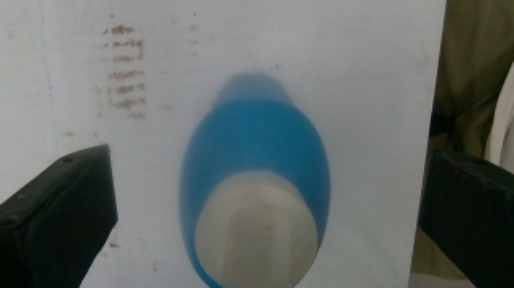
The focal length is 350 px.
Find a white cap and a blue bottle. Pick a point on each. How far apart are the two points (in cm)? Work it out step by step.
White cap: pixel (257, 244), depth ≈ 8.2 cm
Blue bottle: pixel (253, 175), depth ≈ 9.6 cm
Difference in the image plane ≈ 1.5 cm
Depth difference = 9.6 − 8.2 = 1.4 cm
Total distance = √(difference in the image plane² + depth difference²) = √(1.5² + 1.4²) = 2.1 cm
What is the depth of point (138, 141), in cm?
27.9
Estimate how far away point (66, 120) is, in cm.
27.7
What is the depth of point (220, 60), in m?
0.264
